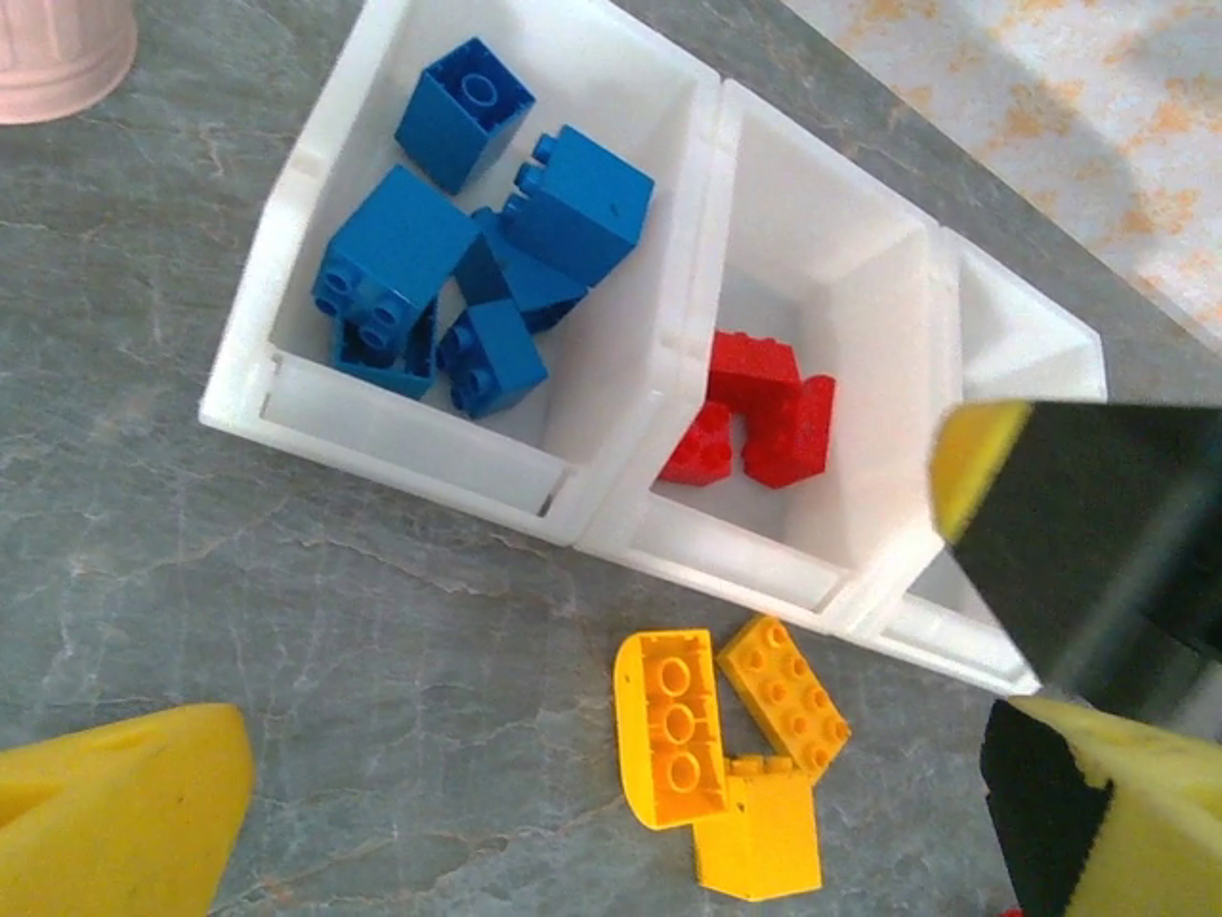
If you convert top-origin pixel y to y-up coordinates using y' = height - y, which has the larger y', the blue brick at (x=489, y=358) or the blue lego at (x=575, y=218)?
the blue lego
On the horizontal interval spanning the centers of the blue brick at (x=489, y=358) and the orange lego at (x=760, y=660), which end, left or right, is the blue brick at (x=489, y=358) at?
left
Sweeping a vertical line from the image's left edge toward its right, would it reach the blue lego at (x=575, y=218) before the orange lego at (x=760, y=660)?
yes
